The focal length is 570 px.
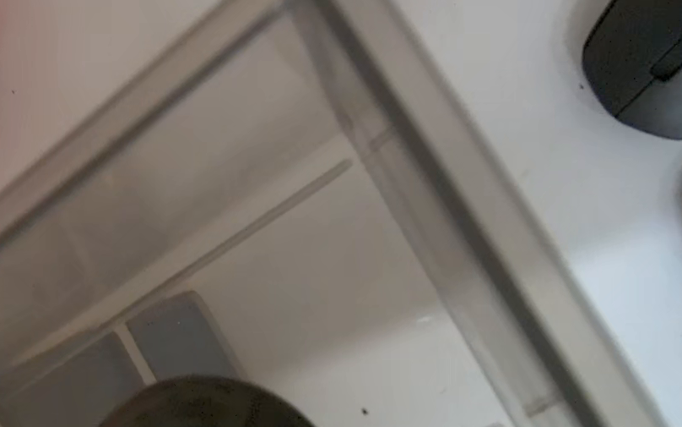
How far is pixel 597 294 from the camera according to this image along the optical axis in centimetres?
25.2

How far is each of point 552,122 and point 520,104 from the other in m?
0.013

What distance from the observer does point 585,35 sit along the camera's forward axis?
0.254 m

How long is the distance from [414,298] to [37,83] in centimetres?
22.1

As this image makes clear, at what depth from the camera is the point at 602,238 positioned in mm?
253

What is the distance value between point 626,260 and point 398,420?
4.18 inches

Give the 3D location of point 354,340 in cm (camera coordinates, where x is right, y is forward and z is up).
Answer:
(0.4, 26.5, -5.5)

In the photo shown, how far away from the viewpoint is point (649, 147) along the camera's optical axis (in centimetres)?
25.1

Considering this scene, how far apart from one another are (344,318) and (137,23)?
0.555ft

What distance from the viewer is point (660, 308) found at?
250mm

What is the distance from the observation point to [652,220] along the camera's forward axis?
25.1 centimetres

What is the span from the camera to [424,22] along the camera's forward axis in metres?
0.261

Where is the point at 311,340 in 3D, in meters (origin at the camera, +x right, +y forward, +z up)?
(-0.015, 0.268, -0.056)

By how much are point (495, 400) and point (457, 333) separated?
30 millimetres

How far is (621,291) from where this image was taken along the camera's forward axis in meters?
0.252

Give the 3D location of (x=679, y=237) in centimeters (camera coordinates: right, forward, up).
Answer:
(12.0, 24.9, -1.1)

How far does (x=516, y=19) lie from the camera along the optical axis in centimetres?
25.7

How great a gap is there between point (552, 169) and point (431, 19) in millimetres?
75
